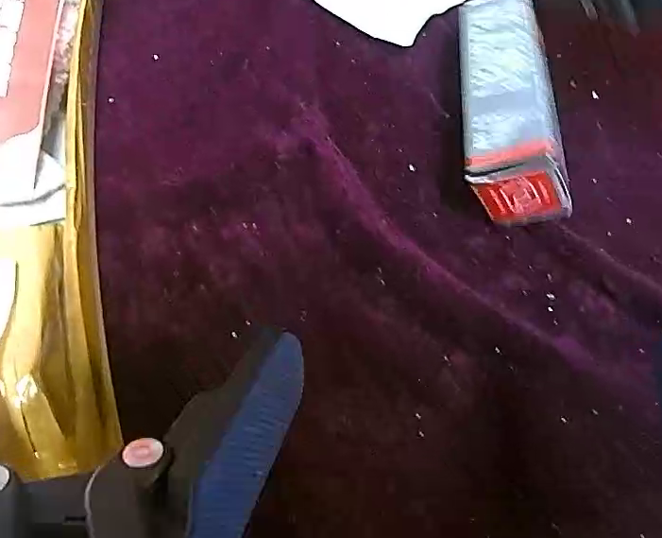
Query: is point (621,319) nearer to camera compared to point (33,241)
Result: nope
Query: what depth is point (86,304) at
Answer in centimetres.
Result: 14.3
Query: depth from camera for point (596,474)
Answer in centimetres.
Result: 15.4
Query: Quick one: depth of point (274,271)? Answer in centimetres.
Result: 18.0
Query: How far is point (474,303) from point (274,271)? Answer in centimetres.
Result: 6.3
